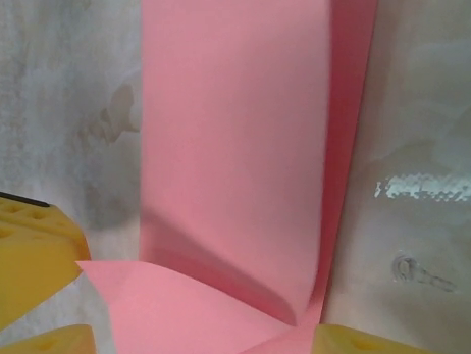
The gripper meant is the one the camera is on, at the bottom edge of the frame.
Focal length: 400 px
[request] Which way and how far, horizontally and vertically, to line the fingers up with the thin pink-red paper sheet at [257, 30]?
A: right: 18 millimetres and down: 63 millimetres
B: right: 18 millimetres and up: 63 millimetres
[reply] B
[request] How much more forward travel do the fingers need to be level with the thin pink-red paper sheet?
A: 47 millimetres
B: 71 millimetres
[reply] B
